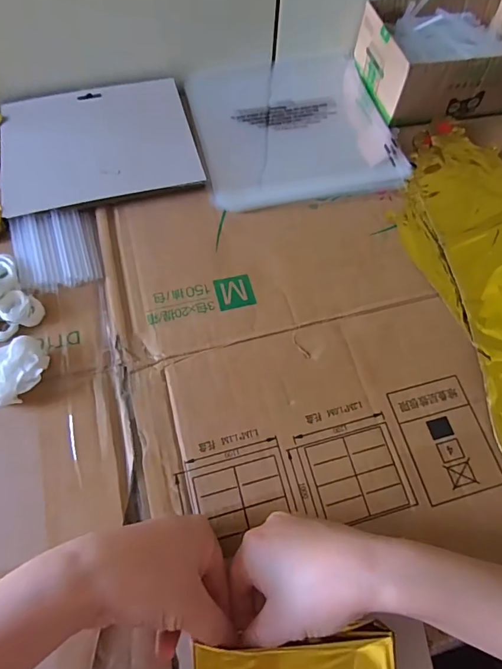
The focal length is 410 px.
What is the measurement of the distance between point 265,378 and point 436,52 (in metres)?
0.394

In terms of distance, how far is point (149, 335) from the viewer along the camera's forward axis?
0.358m

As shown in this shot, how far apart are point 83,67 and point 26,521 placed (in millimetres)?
644

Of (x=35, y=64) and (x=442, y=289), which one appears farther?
(x=35, y=64)

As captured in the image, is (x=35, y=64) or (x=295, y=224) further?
(x=35, y=64)

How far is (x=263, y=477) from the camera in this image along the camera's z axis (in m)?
0.316

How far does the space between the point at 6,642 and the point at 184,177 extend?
0.388 metres

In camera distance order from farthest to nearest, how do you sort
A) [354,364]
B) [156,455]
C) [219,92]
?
[219,92] → [354,364] → [156,455]

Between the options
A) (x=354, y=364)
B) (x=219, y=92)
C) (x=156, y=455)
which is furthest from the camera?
(x=219, y=92)

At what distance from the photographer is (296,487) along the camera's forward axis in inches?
12.34

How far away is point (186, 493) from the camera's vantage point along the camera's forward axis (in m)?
0.309

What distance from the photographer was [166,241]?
15.81 inches

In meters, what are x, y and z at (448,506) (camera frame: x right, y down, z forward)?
(0.149, 0.130, 0.312)

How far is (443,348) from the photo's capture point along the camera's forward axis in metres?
0.358

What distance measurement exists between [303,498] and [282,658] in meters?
0.097

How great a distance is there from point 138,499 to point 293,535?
126 mm

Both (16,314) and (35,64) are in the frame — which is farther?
(35,64)

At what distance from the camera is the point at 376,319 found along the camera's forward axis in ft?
1.217

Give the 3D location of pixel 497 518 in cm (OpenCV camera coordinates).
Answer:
(18.5, 13.8, 31.0)

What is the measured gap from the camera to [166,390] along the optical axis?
1.107 feet

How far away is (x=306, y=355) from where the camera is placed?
0.354 metres

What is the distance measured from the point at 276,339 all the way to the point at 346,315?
0.226ft

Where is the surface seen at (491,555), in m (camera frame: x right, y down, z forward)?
(0.174, 0.160, 0.298)
